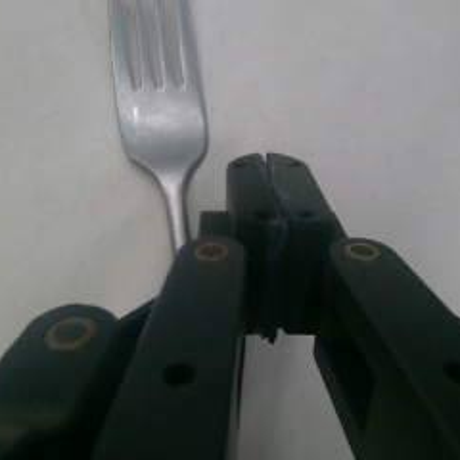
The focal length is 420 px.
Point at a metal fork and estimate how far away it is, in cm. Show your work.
Location: (158, 83)
Edge pixels: (121, 128), (203, 118)
Span in the image = sqrt((203 - 121)^2 + (128 - 118)^2) = 83 px
True span: about 2.4 cm
Depth = focal length * true span / span in the image = 420 * 2.4 / 83 = 12.1 cm
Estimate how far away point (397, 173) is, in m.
0.133
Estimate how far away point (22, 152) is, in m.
0.114
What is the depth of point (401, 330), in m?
0.061
